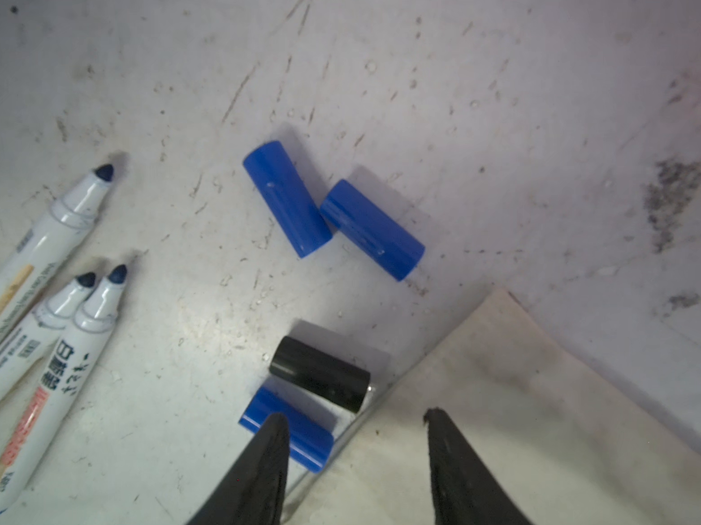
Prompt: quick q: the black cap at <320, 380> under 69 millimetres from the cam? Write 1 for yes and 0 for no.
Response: 0

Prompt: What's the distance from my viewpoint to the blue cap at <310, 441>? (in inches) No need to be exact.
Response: 4 inches

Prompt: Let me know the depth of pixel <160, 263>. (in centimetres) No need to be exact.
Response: 11 centimetres

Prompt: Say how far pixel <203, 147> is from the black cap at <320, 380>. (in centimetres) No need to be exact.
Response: 9 centimetres

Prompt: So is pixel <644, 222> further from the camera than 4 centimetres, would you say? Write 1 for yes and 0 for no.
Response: 1

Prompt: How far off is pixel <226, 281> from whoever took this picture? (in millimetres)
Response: 113 millimetres

